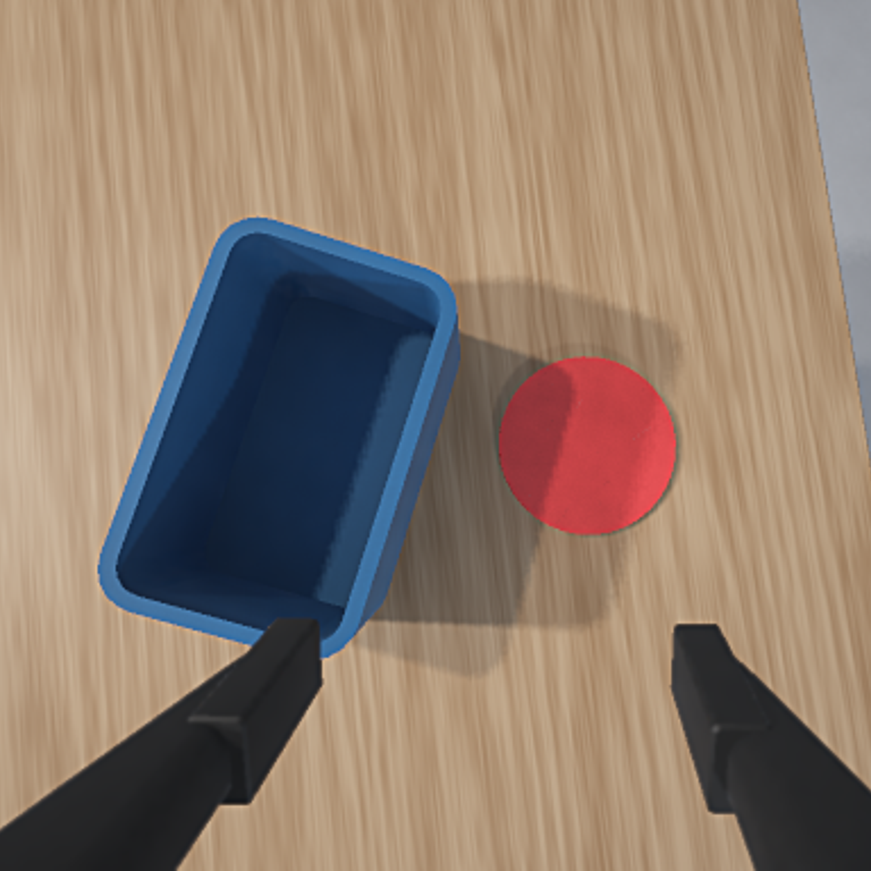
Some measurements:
Am I supposed to move up or down in my camera frame to point at the spot at pixel (64,282)?
up
Determine how far the end effector tips are from the spot at pixel (87,618).
29.6 centimetres
In image terms, is the bin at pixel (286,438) left of the end effector? Answer yes or no.
yes
Relative to my fingertips, how far to the side is the coaster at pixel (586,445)?
right 2.8 centimetres
How far should the hand move laterally to line up with the spot at pixel (64,282)?
left 23.5 centimetres
What's the horizontal offset of the spot at pixel (189,520) from the tool tip in this view?
left 15.2 centimetres
Please estimate how far the coaster lies ahead of the gripper tips along its pointing axis.
23.5 centimetres
